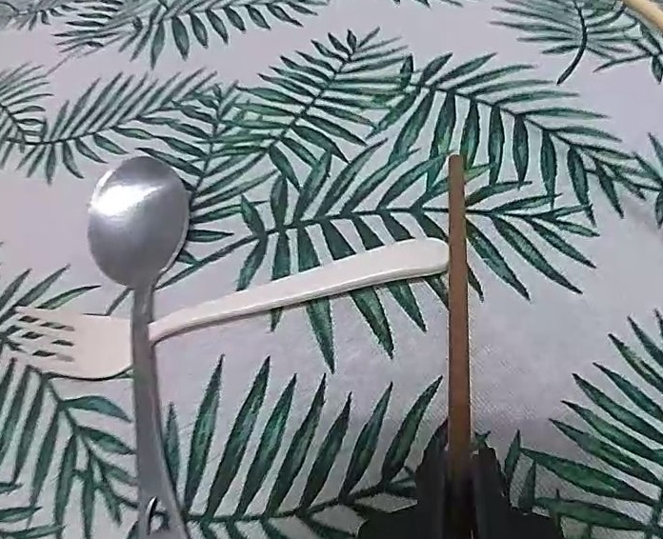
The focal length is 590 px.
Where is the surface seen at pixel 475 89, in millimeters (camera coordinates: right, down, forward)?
(60, -80, 244)

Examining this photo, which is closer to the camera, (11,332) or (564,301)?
(564,301)

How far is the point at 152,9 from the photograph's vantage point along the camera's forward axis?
1.125 feet

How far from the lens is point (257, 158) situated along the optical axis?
9.28 inches

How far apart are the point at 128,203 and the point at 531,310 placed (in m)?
0.14

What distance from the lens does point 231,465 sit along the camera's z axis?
16.2 cm

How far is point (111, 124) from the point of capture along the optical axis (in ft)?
0.89

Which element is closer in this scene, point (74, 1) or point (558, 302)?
point (558, 302)

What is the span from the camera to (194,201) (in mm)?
227

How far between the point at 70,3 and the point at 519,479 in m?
0.44

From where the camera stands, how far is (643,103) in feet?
0.74

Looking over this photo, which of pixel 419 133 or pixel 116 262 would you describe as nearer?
pixel 116 262

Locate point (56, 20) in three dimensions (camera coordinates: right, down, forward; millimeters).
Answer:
(-211, -182, 372)

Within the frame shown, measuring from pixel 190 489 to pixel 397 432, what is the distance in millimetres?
63

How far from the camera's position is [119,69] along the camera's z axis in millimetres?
302

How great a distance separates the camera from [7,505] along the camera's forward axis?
16.5cm

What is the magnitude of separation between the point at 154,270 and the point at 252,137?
0.241 feet

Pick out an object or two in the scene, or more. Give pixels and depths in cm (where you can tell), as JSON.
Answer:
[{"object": "white plastic fork", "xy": [275, 294], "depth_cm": 19.3}, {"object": "metal spoon", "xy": [140, 255], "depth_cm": 20.4}, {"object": "dark brown chopstick", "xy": [457, 284]}]
